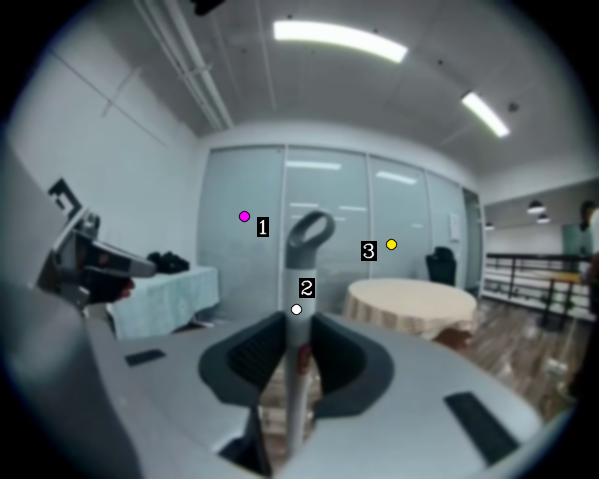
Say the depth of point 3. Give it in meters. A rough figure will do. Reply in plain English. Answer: Maybe 1.6 m.
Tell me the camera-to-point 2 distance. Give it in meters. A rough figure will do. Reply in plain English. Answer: Close to 0.1 m.
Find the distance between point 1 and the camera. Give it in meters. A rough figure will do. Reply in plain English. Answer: Estimated at 1.6 m.
